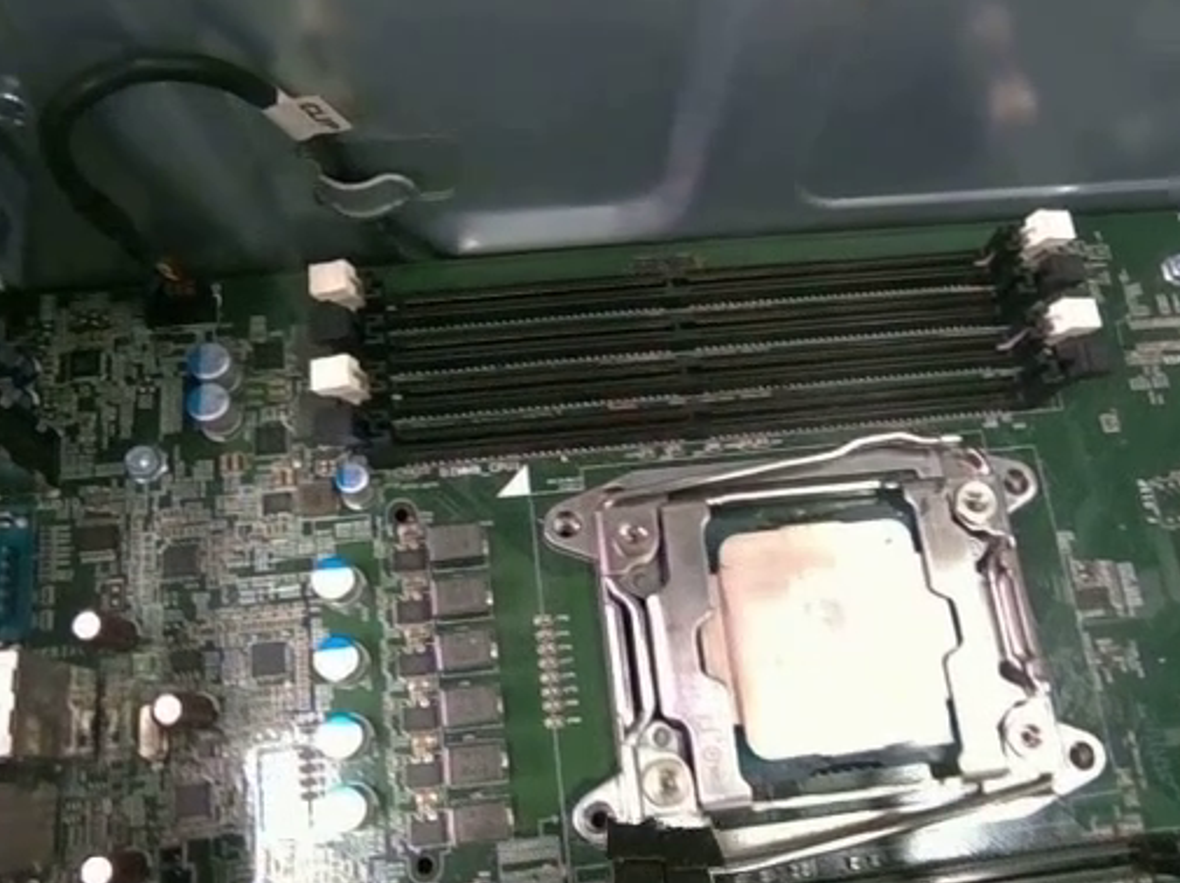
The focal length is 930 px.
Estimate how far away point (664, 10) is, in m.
0.151
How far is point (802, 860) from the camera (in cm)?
17.1
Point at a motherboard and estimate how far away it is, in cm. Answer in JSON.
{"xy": [143, 645], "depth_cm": 17.6}
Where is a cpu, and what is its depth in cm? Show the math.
Location: (830, 645)
Endpoints: (827, 522), (853, 752)
Span in the image = √((853 - 827)² + (752 - 522)²) = 231 px
Actual span ≈ 4.4 cm
Depth = focal length × actual span / span in the image = 930 × 4.4 / 231 = 17.7 cm
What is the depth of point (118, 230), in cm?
16.9
